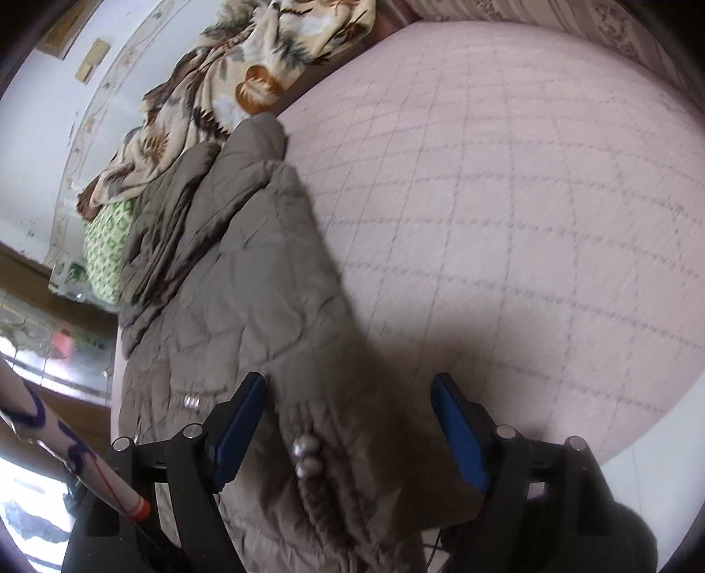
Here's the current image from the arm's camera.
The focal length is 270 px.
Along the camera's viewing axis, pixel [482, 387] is 4.1 in out.
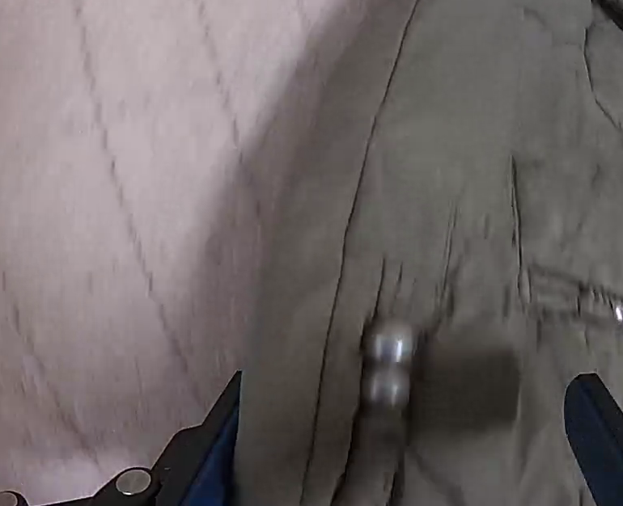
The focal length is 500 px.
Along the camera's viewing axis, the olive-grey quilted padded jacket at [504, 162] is 5.8 in out.
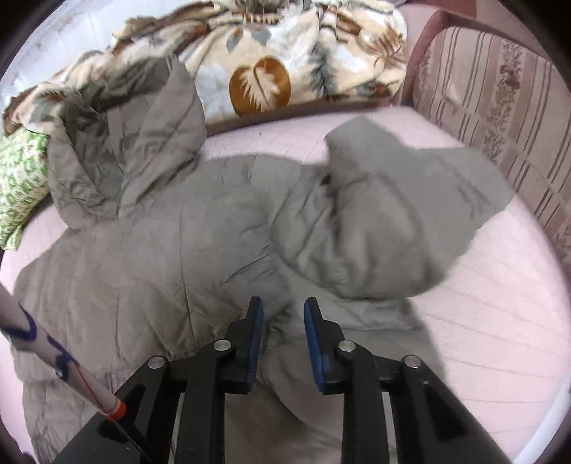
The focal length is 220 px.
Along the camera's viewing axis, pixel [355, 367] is 2.4 in out.
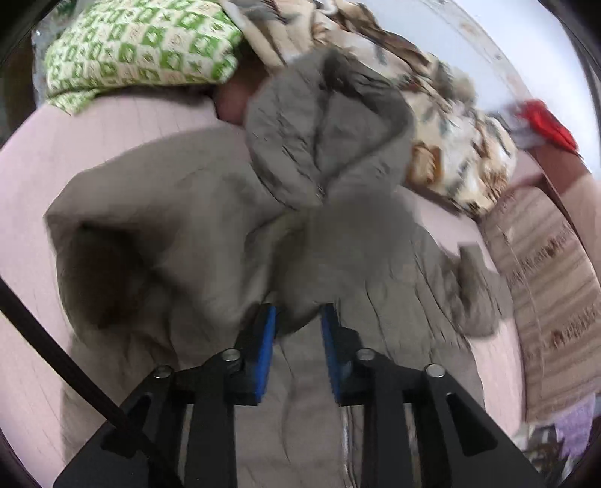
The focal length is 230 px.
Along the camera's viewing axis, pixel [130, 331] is 5.4 in out.
